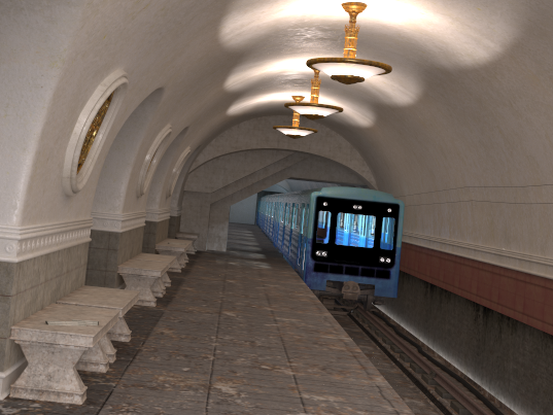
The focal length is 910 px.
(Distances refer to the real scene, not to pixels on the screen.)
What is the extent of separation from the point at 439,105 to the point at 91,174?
7.05 m

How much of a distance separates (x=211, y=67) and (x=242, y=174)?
527 inches

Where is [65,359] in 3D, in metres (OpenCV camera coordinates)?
(-1.53, 1.11, 6.65)

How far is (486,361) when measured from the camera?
14.8 meters

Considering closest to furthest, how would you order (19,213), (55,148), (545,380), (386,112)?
(19,213) → (55,148) → (545,380) → (386,112)

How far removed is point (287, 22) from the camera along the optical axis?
1156 cm

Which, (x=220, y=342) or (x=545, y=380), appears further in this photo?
(x=545, y=380)

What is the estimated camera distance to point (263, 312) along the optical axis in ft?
43.7

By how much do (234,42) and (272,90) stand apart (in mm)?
7280

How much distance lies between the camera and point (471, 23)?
33.3 ft

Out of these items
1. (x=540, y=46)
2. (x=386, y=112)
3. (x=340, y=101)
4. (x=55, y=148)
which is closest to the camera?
(x=55, y=148)

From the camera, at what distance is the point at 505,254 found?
45.3 feet

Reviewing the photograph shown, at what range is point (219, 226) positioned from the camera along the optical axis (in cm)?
2754

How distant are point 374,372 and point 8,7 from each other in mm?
5364

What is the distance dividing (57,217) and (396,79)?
826 cm

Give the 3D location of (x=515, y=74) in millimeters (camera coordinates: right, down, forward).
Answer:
(2754, -1542, 10709)

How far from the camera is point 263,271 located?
835 inches

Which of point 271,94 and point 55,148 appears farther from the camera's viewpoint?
point 271,94

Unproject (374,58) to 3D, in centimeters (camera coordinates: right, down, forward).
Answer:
(150, -229, 1401)

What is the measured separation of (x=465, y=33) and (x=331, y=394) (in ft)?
15.7

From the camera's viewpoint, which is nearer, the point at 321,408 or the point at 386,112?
the point at 321,408

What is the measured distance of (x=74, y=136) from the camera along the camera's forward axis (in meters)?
7.56

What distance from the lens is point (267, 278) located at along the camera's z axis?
1933 centimetres
